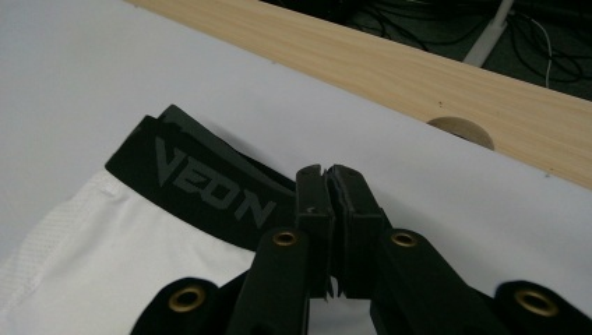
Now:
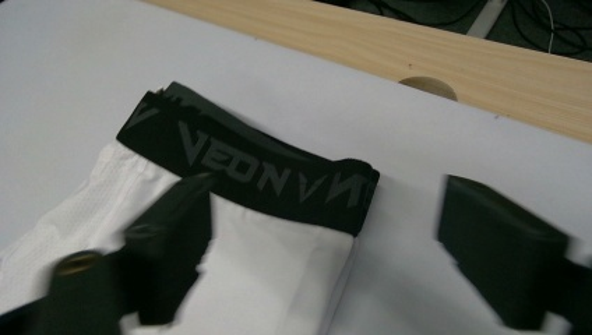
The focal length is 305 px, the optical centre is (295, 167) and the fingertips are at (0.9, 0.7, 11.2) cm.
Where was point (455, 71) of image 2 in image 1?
[490, 114]
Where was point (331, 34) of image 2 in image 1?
[353, 61]
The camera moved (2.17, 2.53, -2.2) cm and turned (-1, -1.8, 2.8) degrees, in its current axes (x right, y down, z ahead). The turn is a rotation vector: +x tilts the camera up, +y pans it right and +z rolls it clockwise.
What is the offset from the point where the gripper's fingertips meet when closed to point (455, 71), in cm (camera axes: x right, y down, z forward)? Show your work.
Same point in image 1: (490, 114)
Lens distortion: small
With the camera's turn undone = (490, 114) rotated by (1, 1.8, -2.8) degrees = (501, 97)
Disparity in x = 501 - 455 = 46 px
Pixels from centre = 501 - 295 = 206 px
Depth = (focal length * move right - pixels from centre * move ahead) / disparity = (305 * 2.17 - 206 * (-2.2)) / 46 = (661.85 - (-453.2)) / 46 = 1115.05 / 46 = 24.2 cm
Right of the camera ~ 12.8 cm
Down from the camera ~ -7.7 cm
From the fingertips = (right, down, depth) - fingertips = (12.8, -7.7, 24.2) - (0.9, 0.7, 11.2) = (11.9, -8.4, 13.0) cm
Between the fingers? no
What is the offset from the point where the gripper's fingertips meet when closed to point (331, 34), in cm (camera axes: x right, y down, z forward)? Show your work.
Same point in image 1: (353, 61)
Lens distortion: small
With the camera's turn undone = (353, 61) rotated by (1, 1.8, -2.8) degrees = (358, 51)
Disparity in x = 358 - 331 = 27 px
Pixels from centre = 358 - 295 = 63 px
Depth = (focal length * move right - pixels from centre * move ahead) / disparity = (305 * 2.17 - 63 * (-2.2)) / 27 = (661.85 - (-138.6)) / 27 = 800.45 / 27 = 29.6 cm
Right of the camera = (x - centre x) * depth / focal length = (331 - 295) * 29.6 / 305 = 3.5 cm
Down from the camera = (y - centre y) * depth / focal length = (34 - 167) * 29.6 / 305 = -12.9 cm
From the fingertips = (right, down, depth) - fingertips = (3.5, -12.9, 29.6) - (0.9, 0.7, 11.2) = (2.6, -13.6, 18.4) cm
Between the fingers? no
